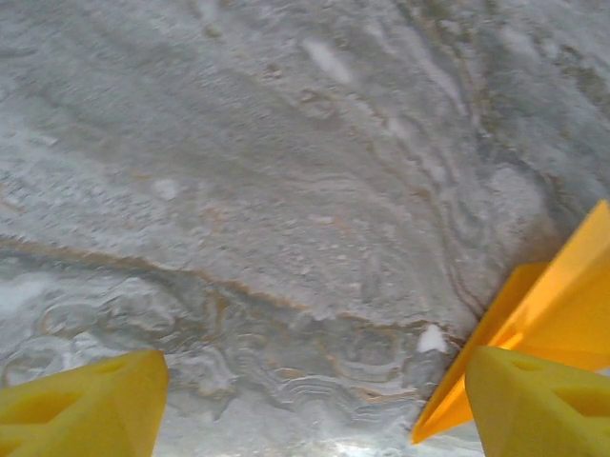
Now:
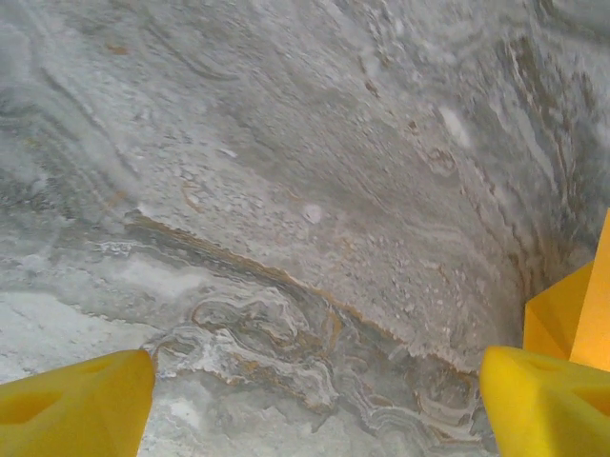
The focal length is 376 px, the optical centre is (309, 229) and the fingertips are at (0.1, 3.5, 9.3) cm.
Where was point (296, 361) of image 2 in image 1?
[180, 350]
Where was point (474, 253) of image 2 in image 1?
[374, 198]
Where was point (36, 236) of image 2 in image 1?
out of view
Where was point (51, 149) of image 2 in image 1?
out of view
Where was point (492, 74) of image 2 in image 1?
out of view
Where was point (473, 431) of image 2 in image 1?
[404, 383]
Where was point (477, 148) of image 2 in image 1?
[359, 80]
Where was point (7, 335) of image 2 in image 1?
out of view
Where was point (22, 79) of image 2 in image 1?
out of view
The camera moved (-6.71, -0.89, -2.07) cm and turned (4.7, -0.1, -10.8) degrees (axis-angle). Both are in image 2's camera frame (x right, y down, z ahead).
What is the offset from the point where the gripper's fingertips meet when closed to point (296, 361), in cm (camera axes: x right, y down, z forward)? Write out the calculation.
In image 1: (180, 350)
Lens distortion: small
Without the rotation = (180, 350) rotated by (-4.7, 0.1, 10.8) degrees = (153, 357)
Shift in x = 153 - 296 = -143 px
Pixels from centre = 153 - 309 = -156 px
Depth = (focal length × move right - pixels from centre × move ahead) / shift = (376 × (-6.71) - (-156) × (-2.07)) / (-143) = (-2522.96 - 322.92) / (-143) = -2845.88 / (-143) = 19.9 cm
Right of the camera = (x - centre x) × depth / focal length = (296 - 309) × 19.9 / 376 = -0.7 cm
Down from the camera = (y - centre y) × depth / focal length = (361 - 229) × 19.9 / 376 = 7.0 cm
From the fingertips = (right, down, depth) - fingertips = (-0.7, 7.0, 19.9) - (0.1, 3.5, 9.3) = (-0.8, 3.5, 10.6) cm
Is that point where the fingertips would close? no
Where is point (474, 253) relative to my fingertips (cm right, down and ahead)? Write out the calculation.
In image 1: (374, 198)
Lens distortion: small
Without the rotation = (374, 198) rotated by (-4.7, 0.1, 10.8) degrees = (376, 241)
Shift in x = 376 - 474 = -98 px
Pixels from centre = 376 - 309 = 67 px
Depth = (focal length × move right - pixels from centre × move ahead) / shift = (376 × (-6.71) - 67 × (-2.07)) / (-98) = (-2522.96 - (-138.69)) / (-98) = -2384.27 / (-98) = 24.3 cm
Right of the camera = (x - centre x) × depth / focal length = (474 - 309) × 24.3 / 376 = 10.7 cm
Down from the camera = (y - centre y) × depth / focal length = (253 - 229) × 24.3 / 376 = 1.6 cm
From the fingertips = (right, down, depth) - fingertips = (10.7, 1.6, 24.3) - (0.1, 3.5, 9.3) = (10.6, -1.9, 15.0) cm
Is that point where the fingertips would close? no
